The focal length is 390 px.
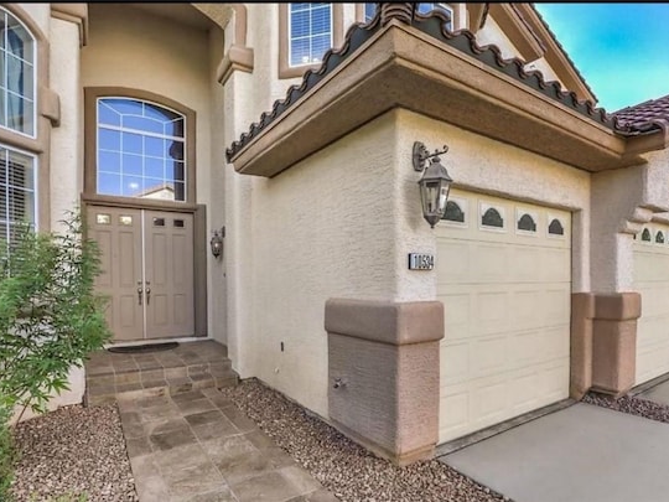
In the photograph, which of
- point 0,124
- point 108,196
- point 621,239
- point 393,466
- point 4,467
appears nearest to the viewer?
point 4,467

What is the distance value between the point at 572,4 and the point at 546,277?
3.80 m

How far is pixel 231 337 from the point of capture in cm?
600

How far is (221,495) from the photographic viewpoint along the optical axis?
3016 mm

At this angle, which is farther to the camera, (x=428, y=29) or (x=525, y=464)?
(x=525, y=464)

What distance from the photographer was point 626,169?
199 inches

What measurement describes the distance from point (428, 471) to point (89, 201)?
6.67 metres

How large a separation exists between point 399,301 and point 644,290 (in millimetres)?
4855

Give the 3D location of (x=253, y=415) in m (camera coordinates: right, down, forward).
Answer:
(-0.97, 1.96, 4.58)

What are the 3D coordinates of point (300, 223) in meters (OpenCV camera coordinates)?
(-0.43, -0.34, 4.85)

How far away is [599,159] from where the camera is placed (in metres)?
4.75

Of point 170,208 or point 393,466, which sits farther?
point 170,208

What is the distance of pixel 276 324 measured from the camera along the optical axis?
5361 mm

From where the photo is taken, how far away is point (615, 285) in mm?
5164

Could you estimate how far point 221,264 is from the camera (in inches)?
288

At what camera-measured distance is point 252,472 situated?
3341 mm

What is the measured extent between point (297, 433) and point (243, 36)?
5.86 meters

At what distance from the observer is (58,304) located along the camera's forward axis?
3.89m

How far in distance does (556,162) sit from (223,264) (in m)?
5.51

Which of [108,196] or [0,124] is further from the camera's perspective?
[108,196]

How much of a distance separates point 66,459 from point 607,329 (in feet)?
20.8

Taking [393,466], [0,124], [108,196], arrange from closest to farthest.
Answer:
[393,466] → [0,124] → [108,196]

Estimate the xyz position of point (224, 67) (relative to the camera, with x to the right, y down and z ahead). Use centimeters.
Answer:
(-176, -294, 615)
